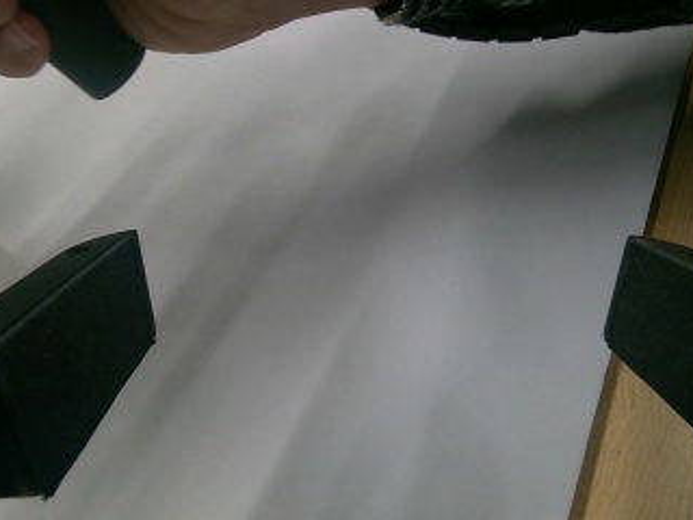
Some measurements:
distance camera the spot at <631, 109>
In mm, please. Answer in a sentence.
The spot at <631, 109> is at a depth of 187 mm.
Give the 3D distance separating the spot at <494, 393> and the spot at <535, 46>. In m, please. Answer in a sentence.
The segment joining the spot at <494, 393> and the spot at <535, 46> has a length of 0.171 m.
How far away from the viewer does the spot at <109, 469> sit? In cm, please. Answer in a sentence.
The range from the camera to the spot at <109, 469> is 14.0 cm.
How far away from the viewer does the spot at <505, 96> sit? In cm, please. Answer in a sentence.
The range from the camera to the spot at <505, 96> is 20.4 cm.
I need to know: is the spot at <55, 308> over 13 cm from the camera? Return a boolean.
false
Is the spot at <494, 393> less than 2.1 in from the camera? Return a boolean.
false
